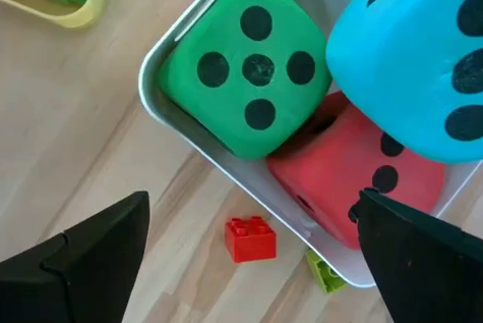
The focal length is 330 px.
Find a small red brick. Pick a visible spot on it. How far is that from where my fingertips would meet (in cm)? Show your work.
Where the fingertips would meet: at (250, 203), depth: about 11.0 cm
Small red brick: at (250, 238), depth: about 23.8 cm
Ahead = object depth - fingertip depth = 23.8 - 11.0 = 12.8 cm
Right of the fingertips: about 1.2 cm
Down from the fingertips: about 4.8 cm
Distance = sqrt(ahead^2 + right^2 + down^2) = sqrt(12.8^2 + 1.2^2 + 4.8^2) = 13.7 cm
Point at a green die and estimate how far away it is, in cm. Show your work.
Pixel: (248, 68)
Edges: (204, 125), (302, 11)
Apparent size = sqrt((302 - 204)^2 + (125 - 11)^2) = 150 px
Real size: about 7.9 cm
Distance from the camera = focal length * real size / apparent size = 330 * 7.9 / 150 = 17.4 cm
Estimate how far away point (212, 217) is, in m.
0.261
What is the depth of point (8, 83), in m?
0.222
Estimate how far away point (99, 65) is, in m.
0.232
